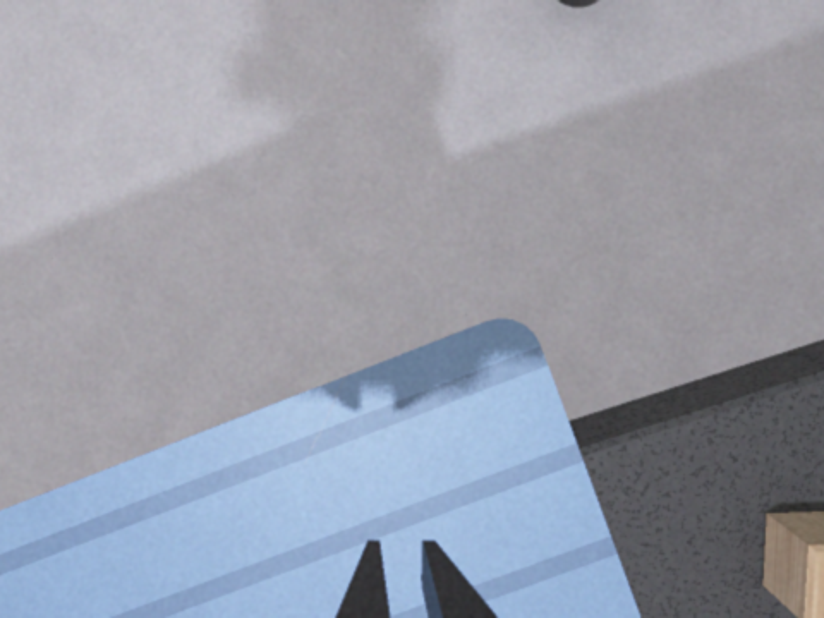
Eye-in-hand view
Measured at the fingertips, my distance to the cube is 15 centimeters.
Along the tool axis, the spot at pixel (550, 575) sits beyond the tool tip by 8 centimeters.
In the plane normal to the approach direction, the tool must move to align with the spot at pixel (550, 575) by 6 centimeters to the right and 5 centimeters down.
To face the spot at pixel (807, 594) head-on, the hand should translate 13 centimeters to the right and 4 centimeters down.
The spot at pixel (807, 594) appears at a camera distance of 23 centimeters.
